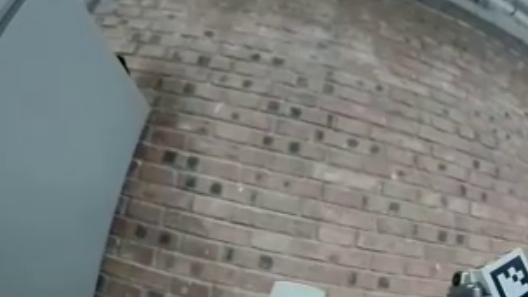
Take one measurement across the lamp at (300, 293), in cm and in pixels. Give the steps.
Physical size: about 12.0 cm
Edge pixels: (267, 295), (323, 293)
Apparent size = sqrt((323 - 267)^2 + (295 - 293)^2) = 56 px
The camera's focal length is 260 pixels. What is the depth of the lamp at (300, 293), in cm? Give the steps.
Depth = focal length * physical size / apparent size = 260 * 12.0 / 56 = 55.7 cm
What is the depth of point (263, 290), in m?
0.703
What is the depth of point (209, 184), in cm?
75.4
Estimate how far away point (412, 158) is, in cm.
84.2
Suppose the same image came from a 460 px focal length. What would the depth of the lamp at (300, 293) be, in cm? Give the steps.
Depth = focal length * physical size / apparent size = 460 * 12.0 / 56 = 98.6 cm
